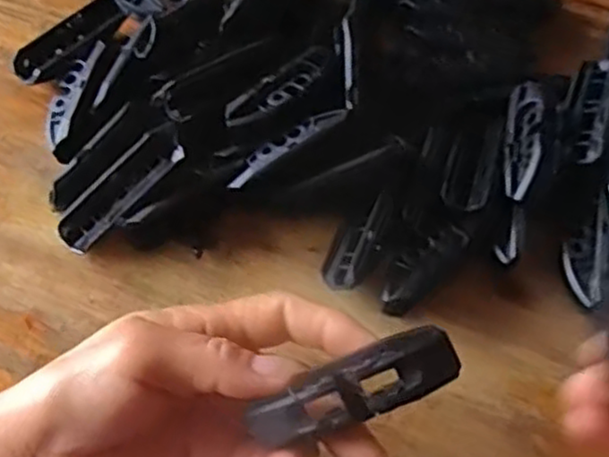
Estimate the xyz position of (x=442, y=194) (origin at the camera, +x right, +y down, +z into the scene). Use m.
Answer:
(0.065, -0.016, 0.363)

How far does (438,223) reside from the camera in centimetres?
36.0

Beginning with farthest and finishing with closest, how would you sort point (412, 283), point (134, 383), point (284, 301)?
1. point (412, 283)
2. point (284, 301)
3. point (134, 383)

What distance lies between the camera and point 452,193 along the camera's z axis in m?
0.364

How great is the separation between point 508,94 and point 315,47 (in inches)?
4.16

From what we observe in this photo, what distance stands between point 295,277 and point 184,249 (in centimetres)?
5.6

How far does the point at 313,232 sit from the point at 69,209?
12.2cm

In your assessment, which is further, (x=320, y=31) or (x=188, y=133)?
(x=320, y=31)

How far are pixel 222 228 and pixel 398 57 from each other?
138 mm

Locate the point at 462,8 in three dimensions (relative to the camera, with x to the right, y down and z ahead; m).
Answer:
(0.087, -0.125, 0.424)

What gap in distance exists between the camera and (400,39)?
0.408 metres

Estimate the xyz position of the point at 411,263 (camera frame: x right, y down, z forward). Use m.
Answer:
(0.049, 0.017, 0.352)

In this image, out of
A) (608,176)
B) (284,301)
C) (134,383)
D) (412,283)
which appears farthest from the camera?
(608,176)

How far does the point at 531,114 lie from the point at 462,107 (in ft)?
0.109

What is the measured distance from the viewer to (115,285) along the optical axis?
0.335 metres

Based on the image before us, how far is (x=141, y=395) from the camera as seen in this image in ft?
0.780

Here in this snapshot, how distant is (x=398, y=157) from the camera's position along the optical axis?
359 mm

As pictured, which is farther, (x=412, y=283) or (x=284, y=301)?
(x=412, y=283)

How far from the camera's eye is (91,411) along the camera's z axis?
0.234 metres

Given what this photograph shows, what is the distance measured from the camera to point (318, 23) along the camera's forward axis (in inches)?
15.50

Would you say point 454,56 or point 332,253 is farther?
point 454,56

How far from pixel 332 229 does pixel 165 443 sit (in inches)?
5.71

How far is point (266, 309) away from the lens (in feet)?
0.880
